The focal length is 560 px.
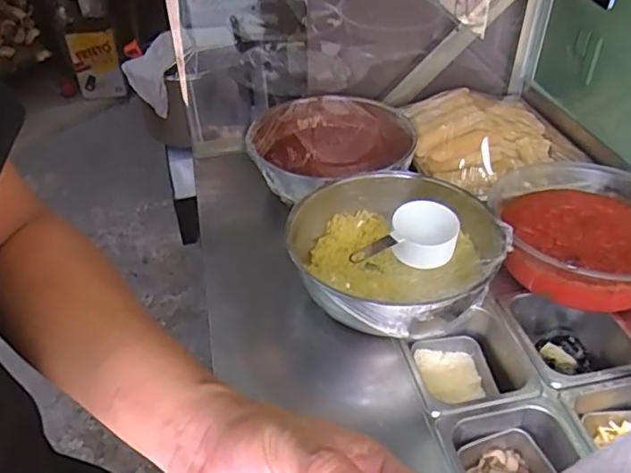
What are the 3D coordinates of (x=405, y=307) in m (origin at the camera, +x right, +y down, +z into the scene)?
(0.111, 0.088, 0.696)

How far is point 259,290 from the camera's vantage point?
3.039 feet

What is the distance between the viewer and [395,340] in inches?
31.47

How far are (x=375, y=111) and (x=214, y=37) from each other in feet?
2.788

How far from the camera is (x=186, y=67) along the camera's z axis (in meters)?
1.858

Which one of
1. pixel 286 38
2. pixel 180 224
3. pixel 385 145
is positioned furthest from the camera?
pixel 180 224

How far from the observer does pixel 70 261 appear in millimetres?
401

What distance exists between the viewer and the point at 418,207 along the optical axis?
2.647 feet

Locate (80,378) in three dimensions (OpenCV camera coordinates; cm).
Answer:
(-15.1, 9.2, 36.1)

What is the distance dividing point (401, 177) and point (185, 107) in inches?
45.58

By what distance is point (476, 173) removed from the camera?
3.365ft

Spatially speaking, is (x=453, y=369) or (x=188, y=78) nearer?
(x=453, y=369)

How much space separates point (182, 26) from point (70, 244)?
1602mm

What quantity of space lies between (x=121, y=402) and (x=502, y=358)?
0.602 m

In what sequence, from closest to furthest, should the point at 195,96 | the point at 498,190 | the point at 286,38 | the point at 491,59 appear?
the point at 498,190
the point at 491,59
the point at 286,38
the point at 195,96

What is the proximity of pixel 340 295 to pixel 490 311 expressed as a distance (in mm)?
262

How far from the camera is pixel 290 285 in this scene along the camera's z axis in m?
0.887

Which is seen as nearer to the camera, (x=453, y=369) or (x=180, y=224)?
(x=453, y=369)

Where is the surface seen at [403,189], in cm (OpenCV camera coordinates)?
(14.5, -7.7, 92.7)

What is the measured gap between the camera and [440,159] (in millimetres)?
1056

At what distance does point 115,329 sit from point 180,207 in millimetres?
1766

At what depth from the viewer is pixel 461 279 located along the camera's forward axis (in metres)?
0.782
